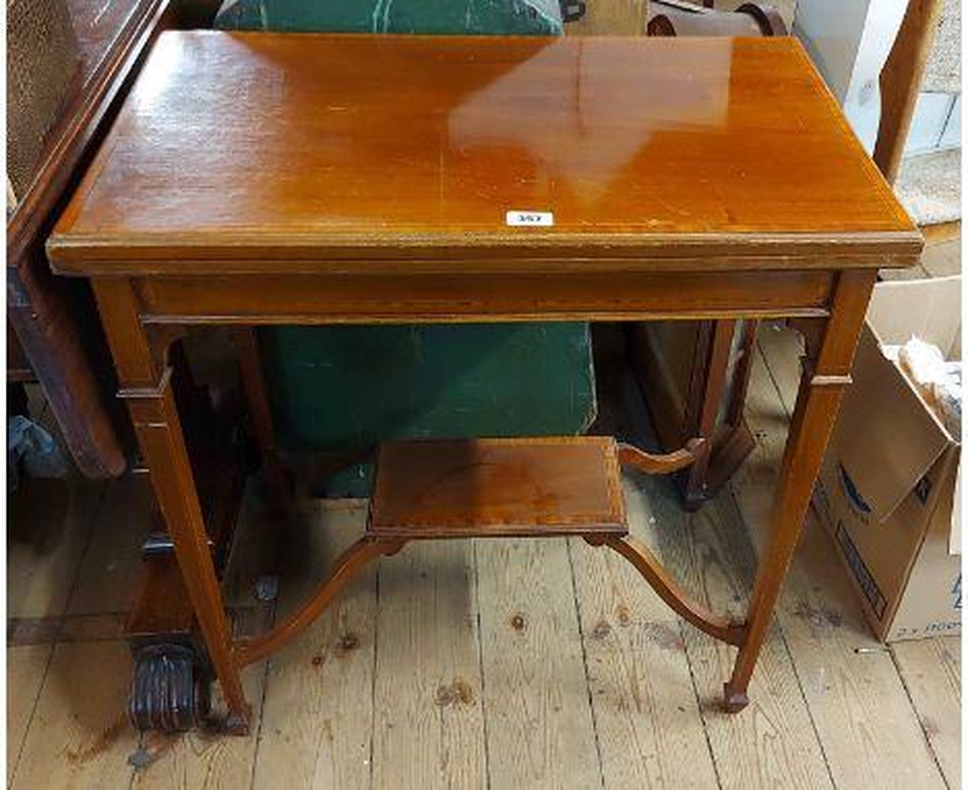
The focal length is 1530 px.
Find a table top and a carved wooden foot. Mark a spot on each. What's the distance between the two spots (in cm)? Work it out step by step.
Table top: at (476, 156), depth ≈ 137.3 cm
Carved wooden foot: at (168, 689), depth ≈ 168.7 cm
Offset in the image plane ≈ 63.8 cm
Depth offset = 168.7 - 137.3 = 31.4 cm
Total distance = sqrt(offset in the image plane^2 + depth offset^2) = sqrt(63.8^2 + 31.4^2) = 71.1 cm
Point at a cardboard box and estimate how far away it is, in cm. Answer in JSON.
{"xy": [898, 472], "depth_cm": 171.4}
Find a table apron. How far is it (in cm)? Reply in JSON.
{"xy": [480, 296], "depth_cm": 133.3}
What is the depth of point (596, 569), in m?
1.917
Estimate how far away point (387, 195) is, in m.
1.324
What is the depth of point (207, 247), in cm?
127.1
